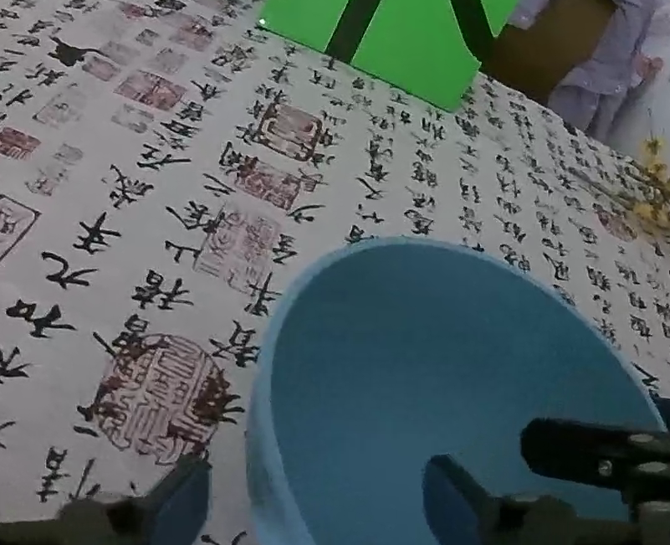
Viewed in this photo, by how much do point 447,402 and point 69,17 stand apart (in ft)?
1.180

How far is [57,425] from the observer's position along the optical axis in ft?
0.635

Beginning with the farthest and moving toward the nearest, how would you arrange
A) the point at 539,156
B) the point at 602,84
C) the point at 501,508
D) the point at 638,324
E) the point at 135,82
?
the point at 602,84, the point at 539,156, the point at 638,324, the point at 135,82, the point at 501,508

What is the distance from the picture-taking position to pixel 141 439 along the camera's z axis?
20.4cm

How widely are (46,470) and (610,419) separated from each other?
19.8 centimetres

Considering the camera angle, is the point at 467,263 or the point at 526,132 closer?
the point at 467,263

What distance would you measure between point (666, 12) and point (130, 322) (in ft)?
7.809

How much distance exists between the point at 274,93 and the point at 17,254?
229 mm

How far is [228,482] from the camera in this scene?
0.679 ft

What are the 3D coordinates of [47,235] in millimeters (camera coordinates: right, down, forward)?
(-123, -17, 248)

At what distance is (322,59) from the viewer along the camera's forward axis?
1.594ft

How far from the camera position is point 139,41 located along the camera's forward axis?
0.393m

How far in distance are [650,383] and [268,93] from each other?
0.315 meters

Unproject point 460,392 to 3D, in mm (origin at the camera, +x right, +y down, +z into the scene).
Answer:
(45, 42, 218)

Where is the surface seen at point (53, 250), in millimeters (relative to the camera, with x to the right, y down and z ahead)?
(-118, -10, 245)

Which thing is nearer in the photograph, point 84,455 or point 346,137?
point 84,455

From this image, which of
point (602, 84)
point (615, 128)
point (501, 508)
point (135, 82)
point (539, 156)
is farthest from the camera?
point (615, 128)

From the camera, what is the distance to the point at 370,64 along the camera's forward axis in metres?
0.493

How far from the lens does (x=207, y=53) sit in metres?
0.415

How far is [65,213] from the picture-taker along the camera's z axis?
0.856 ft

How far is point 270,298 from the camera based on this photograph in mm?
278

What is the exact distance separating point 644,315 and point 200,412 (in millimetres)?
341

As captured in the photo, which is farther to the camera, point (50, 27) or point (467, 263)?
point (50, 27)
